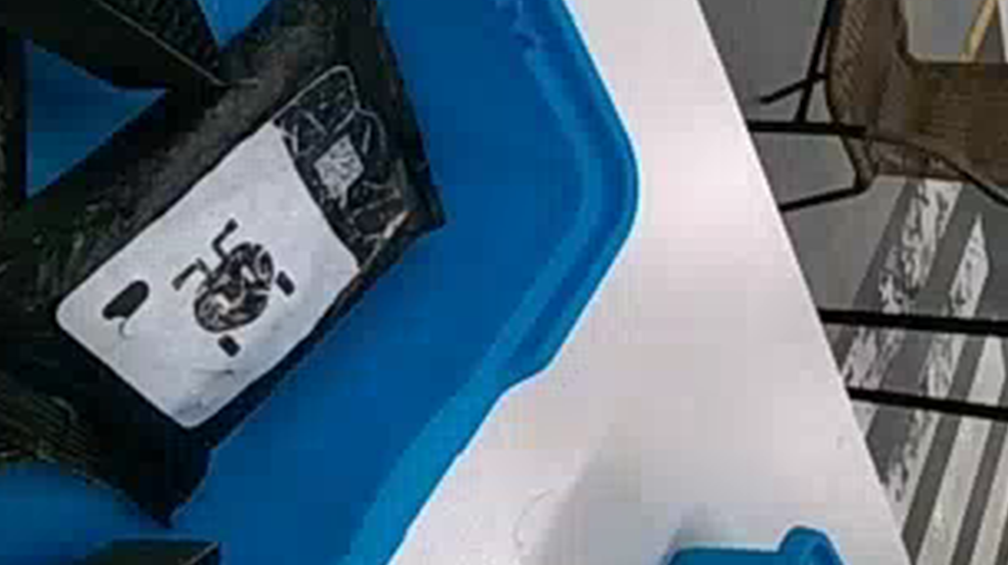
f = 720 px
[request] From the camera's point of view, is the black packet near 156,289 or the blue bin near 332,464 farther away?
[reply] I'd go with the blue bin.
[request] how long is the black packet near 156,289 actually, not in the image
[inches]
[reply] I'd guess 4.8 in.
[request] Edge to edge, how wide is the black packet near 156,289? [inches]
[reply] roughly 2.9 in
